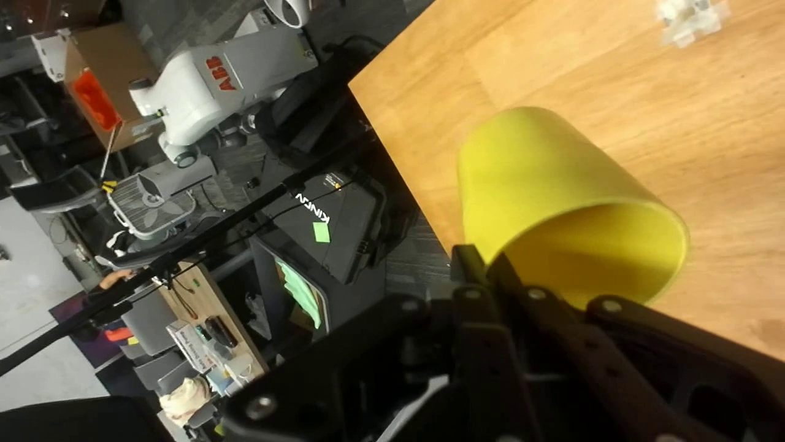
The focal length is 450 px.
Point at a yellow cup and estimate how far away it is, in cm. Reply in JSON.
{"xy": [560, 212], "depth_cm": 13.8}
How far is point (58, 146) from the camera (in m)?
4.318
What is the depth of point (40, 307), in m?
4.708
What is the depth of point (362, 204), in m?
1.607
